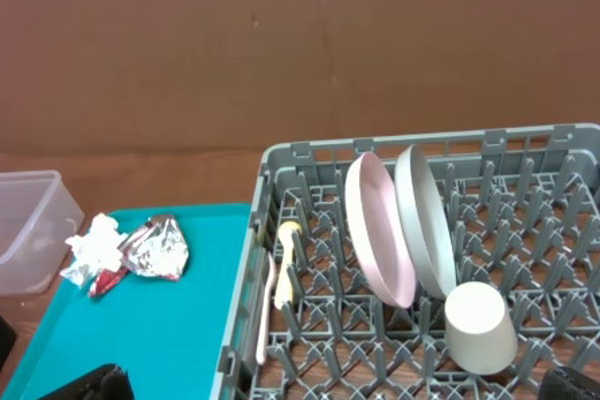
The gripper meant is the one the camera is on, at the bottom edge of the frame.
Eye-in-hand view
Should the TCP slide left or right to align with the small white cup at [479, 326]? right
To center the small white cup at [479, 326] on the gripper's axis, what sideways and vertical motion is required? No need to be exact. right 0.14 meters, down 0.19 meters
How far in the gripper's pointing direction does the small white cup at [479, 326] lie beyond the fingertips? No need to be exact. 0.27 meters
